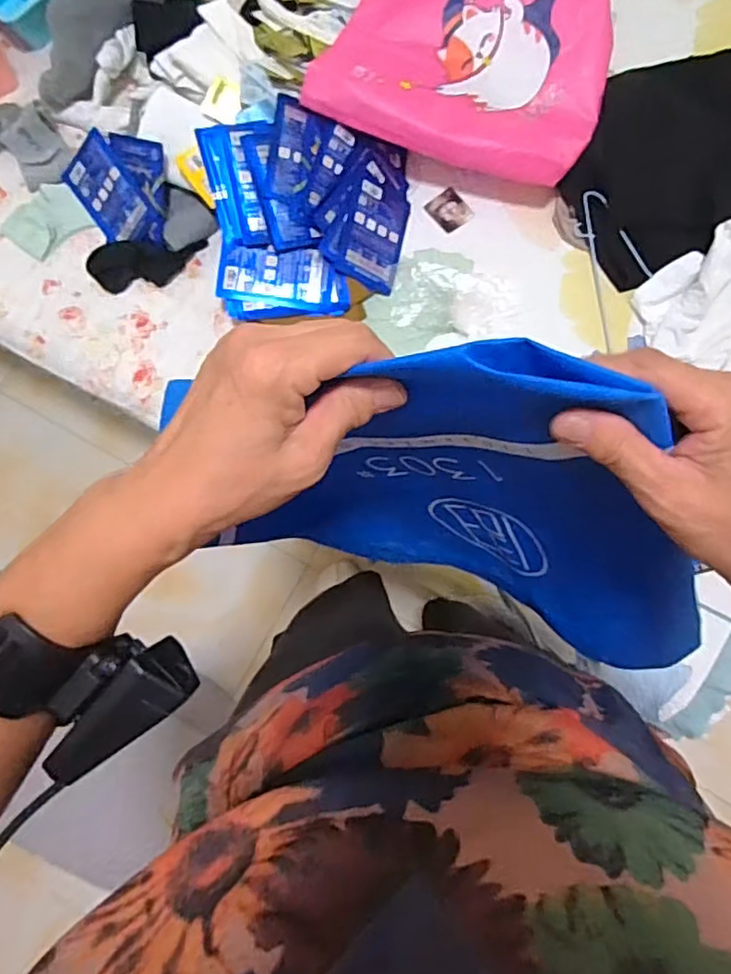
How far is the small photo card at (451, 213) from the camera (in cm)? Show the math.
Edge pixels: (436, 195), (462, 226)
True size ≈ 6.6 cm
Size in pixels = sqrt((462 - 436)^2 + (226 - 195)^2) = 40 px
Focal length ≈ 610 px
Distance from the camera = focal length * true size / size in pixels = 610 * 6.6 / 40 = 100.7 cm
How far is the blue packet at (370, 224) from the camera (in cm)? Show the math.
Edge pixels: (398, 155), (368, 291)
True size ≈ 21.9 cm
Size in pixels = sqrt((398 - 368)^2 + (291 - 155)^2) = 139 px
Distance from the camera = focal length * true size / size in pixels = 610 * 21.9 / 139 = 96.1 cm
